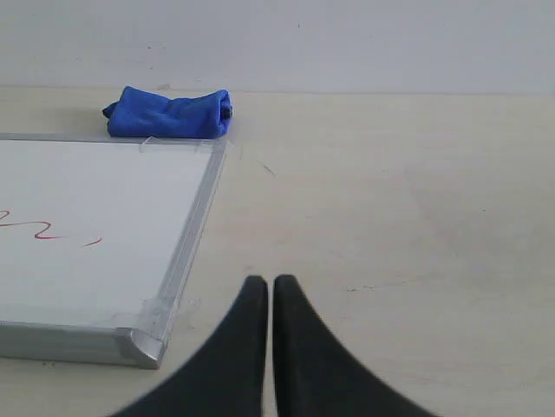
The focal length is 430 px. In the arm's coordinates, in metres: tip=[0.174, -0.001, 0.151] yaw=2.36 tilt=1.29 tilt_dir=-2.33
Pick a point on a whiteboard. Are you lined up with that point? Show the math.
Whiteboard: at (96, 235)
Going straight down, the gripper lands: below the image
Error right in the image ≈ -0.170 m
Error up in the image ≈ 0.216 m
Image right, in the arm's axes = (cos(yaw), sin(yaw)) = (cos(2.36), sin(2.36)) = (-0.710, 0.704)
Image up, in the arm's axes = (-sin(yaw), cos(yaw)) = (-0.704, -0.710)
Move = error right · image right + error up · image up = -0.170 · (-0.710, 0.704) + 0.216 · (-0.704, -0.710) = (-0.031, -0.273) m
Target = tip + move = (0.174, -0.001) + (-0.031, -0.273) = (0.143, -0.274) m
Length of the move = √((-0.031)² + (-0.273)²) = 0.275 m
Lined up (within 0.02 m)? 0.275 ≥ 0.02, so no
